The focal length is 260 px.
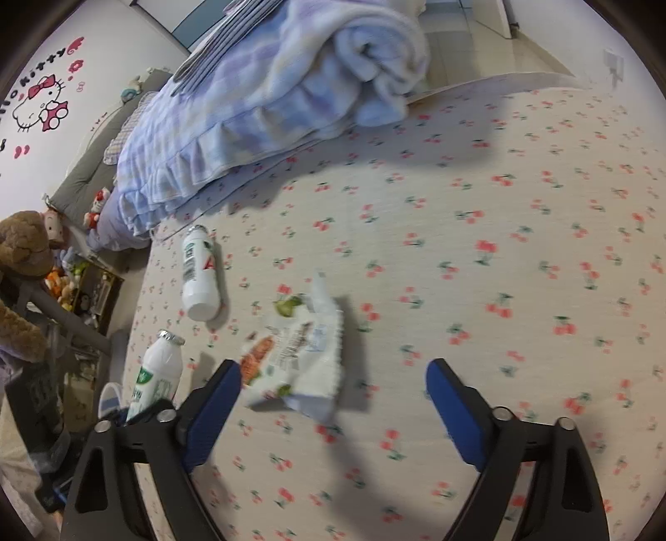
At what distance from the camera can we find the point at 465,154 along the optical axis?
166 mm

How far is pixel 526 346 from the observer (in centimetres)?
10.9

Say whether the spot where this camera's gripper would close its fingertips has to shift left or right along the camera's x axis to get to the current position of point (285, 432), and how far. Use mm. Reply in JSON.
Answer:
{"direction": "left", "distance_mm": 35}

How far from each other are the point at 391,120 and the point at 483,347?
0.196m

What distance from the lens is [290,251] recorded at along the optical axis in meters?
0.211

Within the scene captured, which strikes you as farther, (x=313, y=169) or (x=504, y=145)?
(x=313, y=169)

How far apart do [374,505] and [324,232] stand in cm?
19.8

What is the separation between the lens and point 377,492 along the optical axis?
4.52 inches

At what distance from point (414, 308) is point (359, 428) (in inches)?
3.11

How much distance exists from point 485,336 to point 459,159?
5.47 inches

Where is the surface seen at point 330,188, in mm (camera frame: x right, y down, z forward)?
(-4, -94, 217)

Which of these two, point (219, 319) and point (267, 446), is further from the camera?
point (219, 319)

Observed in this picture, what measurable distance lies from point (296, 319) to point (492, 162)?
0.628 ft

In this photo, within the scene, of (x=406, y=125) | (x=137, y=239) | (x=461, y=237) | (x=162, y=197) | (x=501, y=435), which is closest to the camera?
(x=501, y=435)

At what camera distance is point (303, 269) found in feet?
0.648

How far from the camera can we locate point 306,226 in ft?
0.701

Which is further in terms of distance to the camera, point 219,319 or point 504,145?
point 219,319

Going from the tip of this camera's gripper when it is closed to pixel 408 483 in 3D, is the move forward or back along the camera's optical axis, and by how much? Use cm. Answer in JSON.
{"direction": "back", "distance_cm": 1.9}

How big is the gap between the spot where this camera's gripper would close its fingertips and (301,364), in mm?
23

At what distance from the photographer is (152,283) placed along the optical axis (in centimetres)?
32.9

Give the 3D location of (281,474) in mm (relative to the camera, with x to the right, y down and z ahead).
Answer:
(-38, 126, 144)

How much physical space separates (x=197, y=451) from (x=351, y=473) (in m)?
0.102

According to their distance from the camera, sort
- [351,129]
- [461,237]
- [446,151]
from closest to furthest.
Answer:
[461,237]
[446,151]
[351,129]

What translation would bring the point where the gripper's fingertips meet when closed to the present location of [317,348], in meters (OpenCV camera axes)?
(-0.011, -0.005, 0.014)

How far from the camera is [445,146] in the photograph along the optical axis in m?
0.177

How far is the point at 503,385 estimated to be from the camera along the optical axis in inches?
4.27

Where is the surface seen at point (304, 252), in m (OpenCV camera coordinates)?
(-0.024, -0.033, 0.203)
